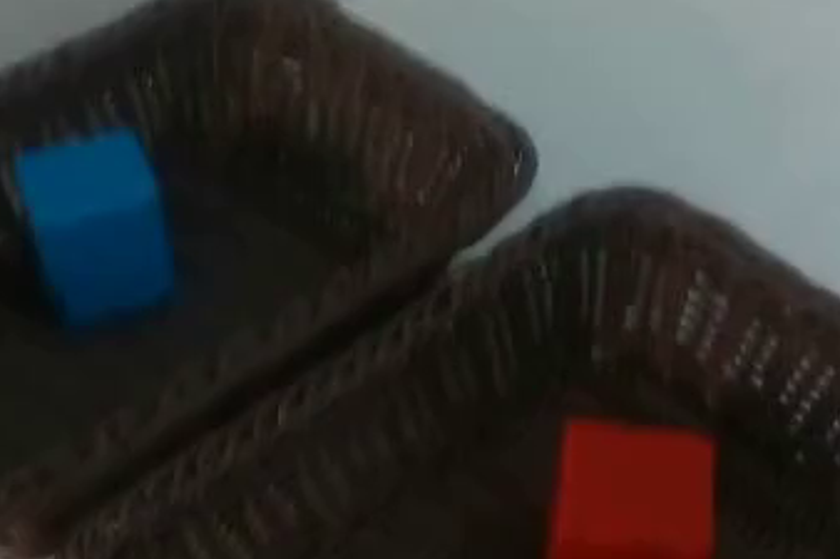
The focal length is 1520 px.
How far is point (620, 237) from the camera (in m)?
0.579
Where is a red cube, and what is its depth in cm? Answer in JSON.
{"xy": [632, 510], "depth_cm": 48.9}
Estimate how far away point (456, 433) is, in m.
0.569
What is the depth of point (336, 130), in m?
0.657
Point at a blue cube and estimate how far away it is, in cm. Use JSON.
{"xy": [90, 195], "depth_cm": 57.9}
